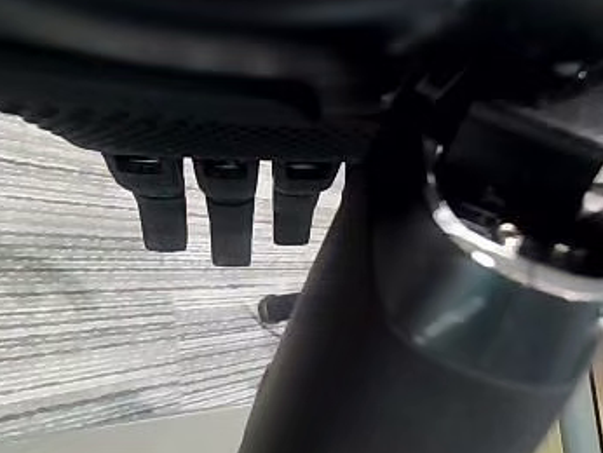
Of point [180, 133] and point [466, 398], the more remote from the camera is point [180, 133].
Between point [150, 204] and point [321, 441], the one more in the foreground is point [321, 441].
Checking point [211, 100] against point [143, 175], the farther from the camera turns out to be point [143, 175].
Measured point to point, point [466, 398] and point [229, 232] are 131 millimetres apart.
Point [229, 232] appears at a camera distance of 174 millimetres.
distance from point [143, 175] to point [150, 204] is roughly 37 millimetres
